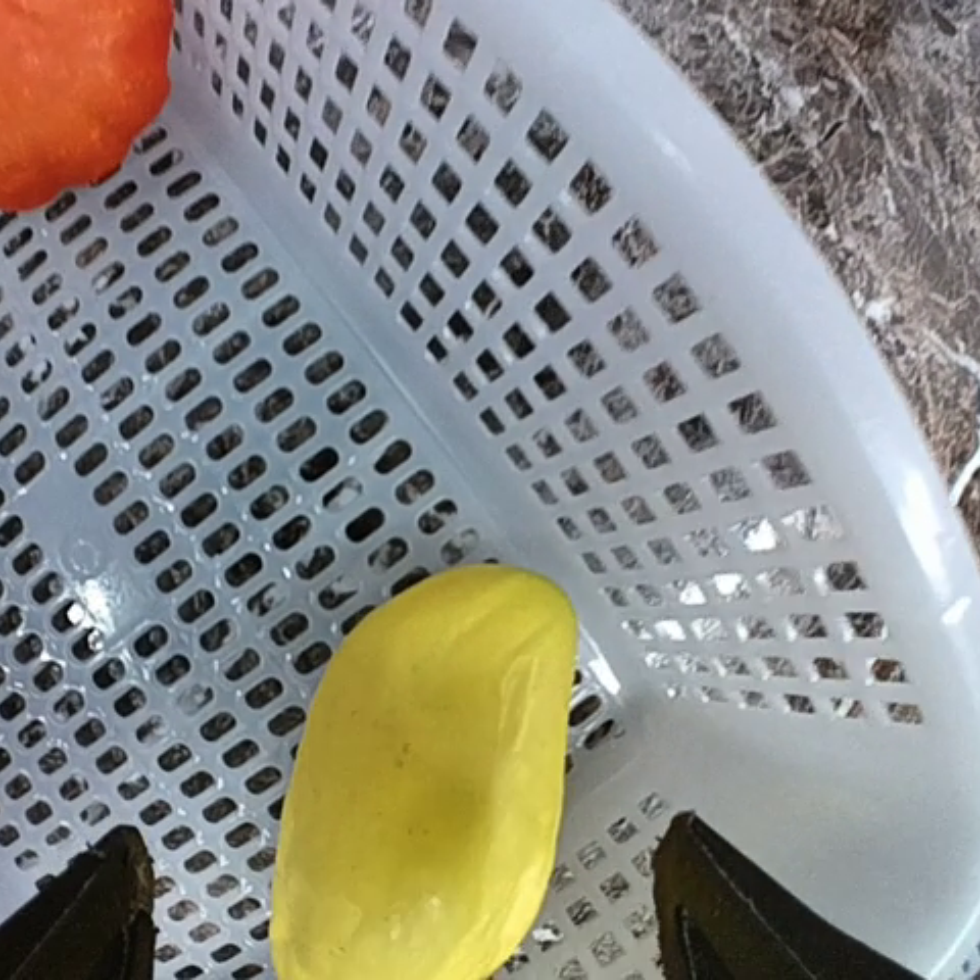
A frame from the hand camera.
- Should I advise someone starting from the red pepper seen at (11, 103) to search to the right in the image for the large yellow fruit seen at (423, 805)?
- Yes
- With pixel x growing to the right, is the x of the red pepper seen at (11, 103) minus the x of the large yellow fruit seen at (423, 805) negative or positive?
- Negative
